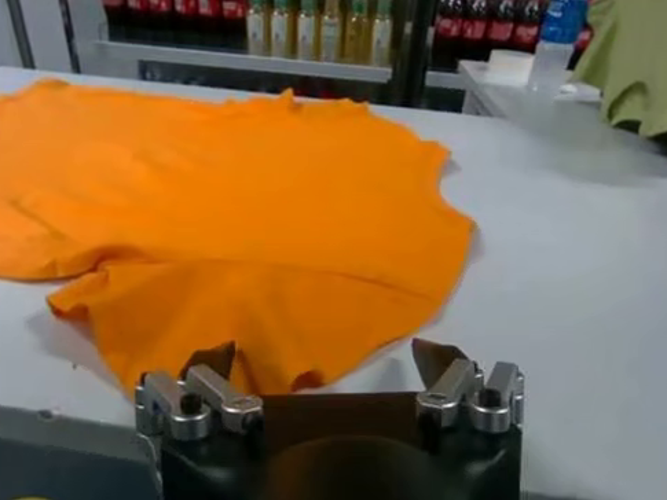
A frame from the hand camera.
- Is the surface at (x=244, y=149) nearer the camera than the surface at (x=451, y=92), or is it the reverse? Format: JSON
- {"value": "surface at (x=244, y=149)"}
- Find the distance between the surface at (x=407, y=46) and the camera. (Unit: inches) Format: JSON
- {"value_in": 47.5}
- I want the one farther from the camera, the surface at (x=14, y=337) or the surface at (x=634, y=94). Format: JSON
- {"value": "surface at (x=634, y=94)"}
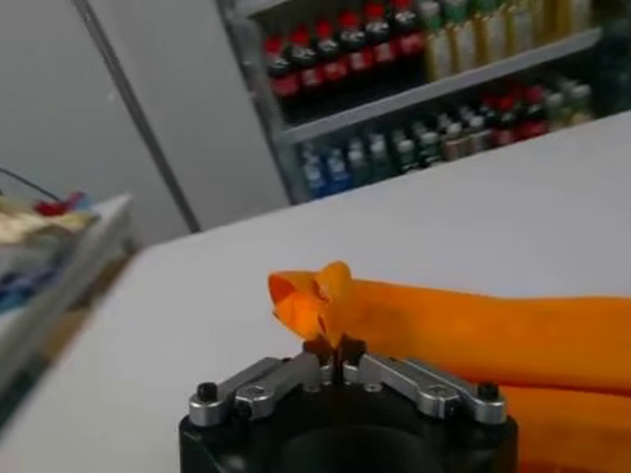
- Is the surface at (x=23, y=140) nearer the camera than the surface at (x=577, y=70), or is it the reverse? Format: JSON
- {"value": "surface at (x=577, y=70)"}
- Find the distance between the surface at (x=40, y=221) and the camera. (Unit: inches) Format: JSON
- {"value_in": 28.7}
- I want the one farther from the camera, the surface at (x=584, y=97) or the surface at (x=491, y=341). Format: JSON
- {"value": "surface at (x=584, y=97)"}
